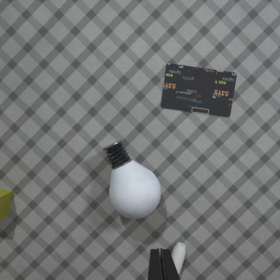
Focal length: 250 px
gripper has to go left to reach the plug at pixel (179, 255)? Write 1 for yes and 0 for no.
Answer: 0
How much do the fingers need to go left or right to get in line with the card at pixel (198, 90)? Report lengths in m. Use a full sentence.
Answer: The lateral move that lines the hand up with the card at pixel (198, 90) is 0.057 m right.
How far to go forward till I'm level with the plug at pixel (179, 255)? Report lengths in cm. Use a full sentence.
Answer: Along where the gripper points, the separation between its tips and the plug at pixel (179, 255) is 14.7 cm.
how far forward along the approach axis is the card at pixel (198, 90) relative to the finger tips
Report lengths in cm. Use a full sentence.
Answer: Projected onto the approach axis, the distance from the fingertips to the card at pixel (198, 90) comes to 16.5 cm.
